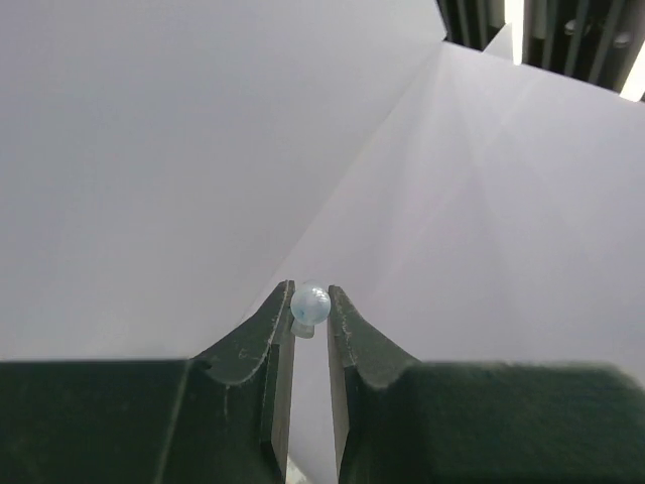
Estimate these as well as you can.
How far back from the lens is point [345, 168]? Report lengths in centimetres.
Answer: 94.5
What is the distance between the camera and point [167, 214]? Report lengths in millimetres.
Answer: 644
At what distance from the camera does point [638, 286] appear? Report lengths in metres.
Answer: 0.644
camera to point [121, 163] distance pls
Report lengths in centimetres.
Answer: 53.9
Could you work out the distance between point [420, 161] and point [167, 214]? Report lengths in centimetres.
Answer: 55.0
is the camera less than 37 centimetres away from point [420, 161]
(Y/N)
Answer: N.
